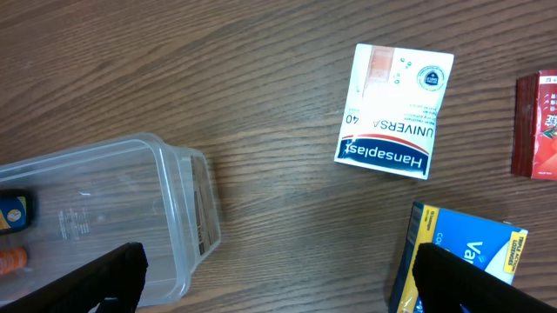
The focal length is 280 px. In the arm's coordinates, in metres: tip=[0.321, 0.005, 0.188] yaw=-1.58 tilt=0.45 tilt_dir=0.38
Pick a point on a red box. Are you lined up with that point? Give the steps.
Red box: at (534, 155)
Spot straight below the gripper: (310, 186)
Offset right in the image ≈ 0.182 m
Offset up in the image ≈ 0.035 m
Image right, in the arm's axes = (cos(yaw), sin(yaw)) = (cos(-1.58), sin(-1.58)) = (-0.009, -1.000)
Image up, in the arm's axes = (-sin(yaw), cos(yaw)) = (1.000, -0.009)
Move = offset right · image right + offset up · image up = 0.182 · (-0.009, -1.000) + 0.035 · (1.000, -0.009) = (0.033, -0.182) m
Goal = tip + move = (0.321, 0.005) + (0.033, -0.182) = (0.354, -0.177) m
Distance to move = √(0.033² + (-0.182)²) = 0.185 m
Lined up (within 0.02 m)? 0.185 ≥ 0.02, so no
